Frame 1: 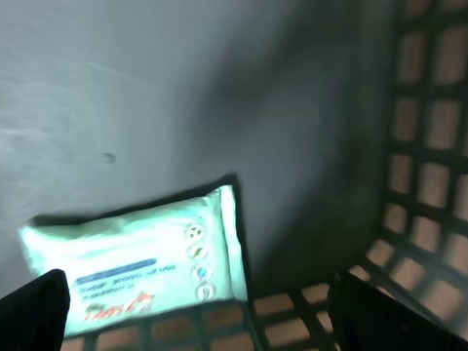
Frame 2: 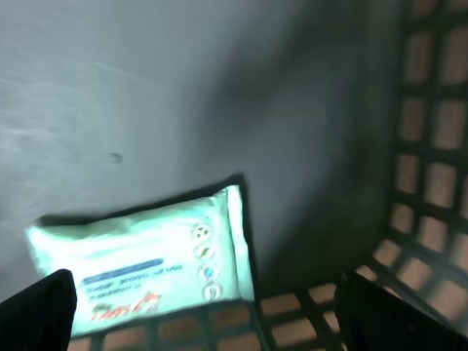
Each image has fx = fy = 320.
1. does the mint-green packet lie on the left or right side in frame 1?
left
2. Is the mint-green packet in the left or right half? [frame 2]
left
